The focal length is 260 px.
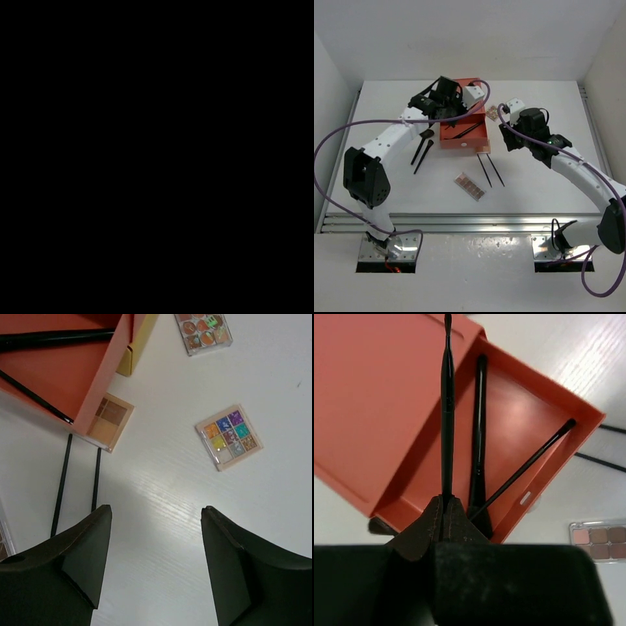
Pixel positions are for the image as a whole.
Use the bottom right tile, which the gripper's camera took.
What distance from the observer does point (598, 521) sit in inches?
12.79

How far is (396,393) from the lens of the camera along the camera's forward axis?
209 millimetres

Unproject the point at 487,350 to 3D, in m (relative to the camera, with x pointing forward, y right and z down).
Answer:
(0.223, 0.015, -0.105)

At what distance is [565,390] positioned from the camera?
0.20 m

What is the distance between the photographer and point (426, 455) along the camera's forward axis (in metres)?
0.28

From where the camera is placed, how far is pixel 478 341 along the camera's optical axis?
21.0cm

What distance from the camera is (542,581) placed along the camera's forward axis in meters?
0.03

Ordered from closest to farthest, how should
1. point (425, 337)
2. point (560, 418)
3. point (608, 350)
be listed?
point (425, 337)
point (560, 418)
point (608, 350)

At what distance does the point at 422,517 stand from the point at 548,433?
7.20 inches

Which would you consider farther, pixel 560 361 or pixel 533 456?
pixel 560 361

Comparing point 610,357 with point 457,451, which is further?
point 610,357

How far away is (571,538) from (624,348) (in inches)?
9.29

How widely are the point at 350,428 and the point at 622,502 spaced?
0.32 m

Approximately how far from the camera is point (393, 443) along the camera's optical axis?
0.21 m

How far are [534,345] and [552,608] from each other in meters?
0.34

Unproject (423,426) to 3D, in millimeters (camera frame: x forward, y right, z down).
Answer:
(208, -38, -36)

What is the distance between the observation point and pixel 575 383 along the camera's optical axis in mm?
314
